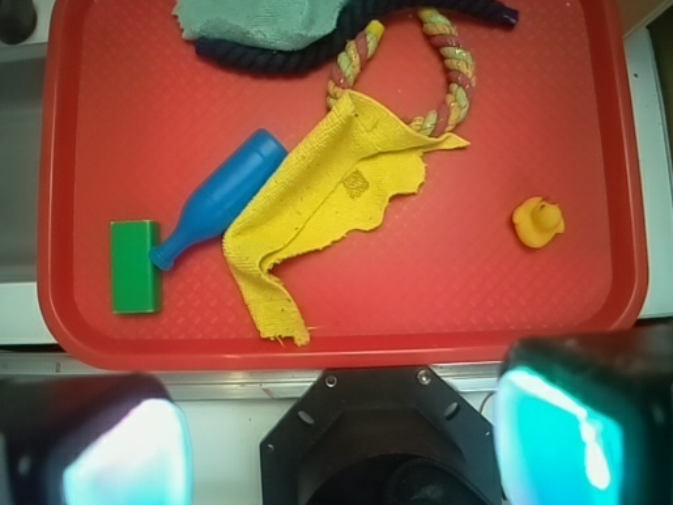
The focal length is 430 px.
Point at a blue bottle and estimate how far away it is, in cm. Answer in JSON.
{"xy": [220, 198], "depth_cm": 26.7}
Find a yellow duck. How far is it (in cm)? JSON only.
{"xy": [537, 220], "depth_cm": 28.1}
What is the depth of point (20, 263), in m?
0.290
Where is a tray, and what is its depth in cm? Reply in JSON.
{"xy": [341, 322], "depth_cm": 28.5}
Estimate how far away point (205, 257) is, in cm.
28.3
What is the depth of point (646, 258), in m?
0.278
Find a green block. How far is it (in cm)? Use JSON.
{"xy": [135, 266], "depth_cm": 27.1}
